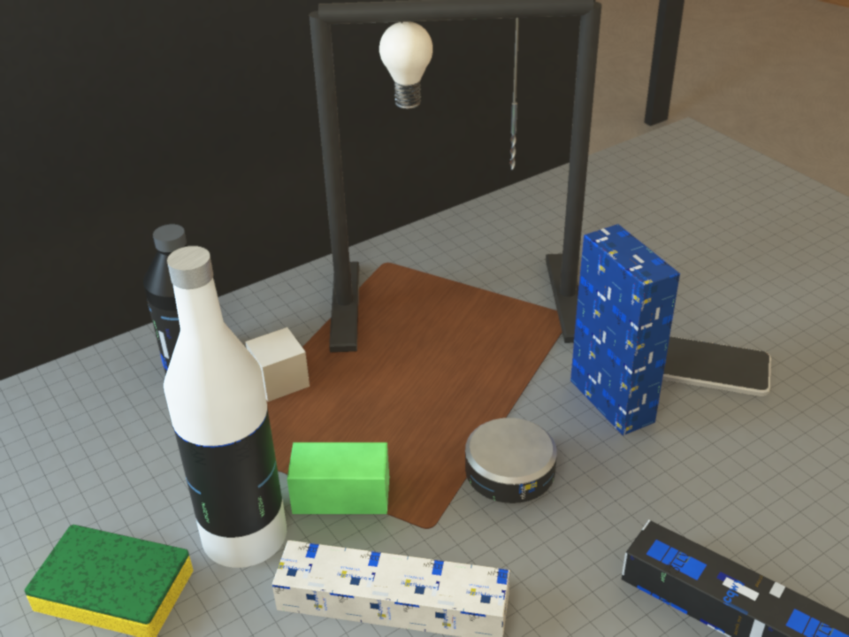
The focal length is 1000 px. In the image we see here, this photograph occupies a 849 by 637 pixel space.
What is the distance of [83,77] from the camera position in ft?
3.930

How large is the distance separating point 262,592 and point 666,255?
0.657 metres

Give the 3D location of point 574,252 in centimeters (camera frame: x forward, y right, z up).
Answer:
(110.6, 16.6, 7.3)

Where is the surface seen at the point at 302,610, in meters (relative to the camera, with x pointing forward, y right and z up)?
(0.826, -0.102, -0.242)

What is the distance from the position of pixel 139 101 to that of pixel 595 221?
0.600m

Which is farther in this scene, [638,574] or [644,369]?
[644,369]

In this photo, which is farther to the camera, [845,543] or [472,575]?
[845,543]

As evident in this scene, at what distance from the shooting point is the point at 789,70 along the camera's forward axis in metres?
3.489

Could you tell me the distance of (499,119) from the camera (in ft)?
5.332

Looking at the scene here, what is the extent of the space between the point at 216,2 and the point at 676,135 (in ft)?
2.239

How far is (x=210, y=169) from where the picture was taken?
136.3 cm

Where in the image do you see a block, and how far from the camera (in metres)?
(339, 478), 0.881 metres

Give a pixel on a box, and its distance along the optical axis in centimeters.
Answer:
(392,590), 80.3 centimeters

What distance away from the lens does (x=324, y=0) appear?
4.366 feet

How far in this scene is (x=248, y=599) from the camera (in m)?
0.842

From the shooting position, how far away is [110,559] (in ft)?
2.767

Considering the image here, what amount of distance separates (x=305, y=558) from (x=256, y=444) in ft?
0.362

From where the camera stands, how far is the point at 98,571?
83.4 centimetres

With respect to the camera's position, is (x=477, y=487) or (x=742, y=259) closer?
(x=477, y=487)
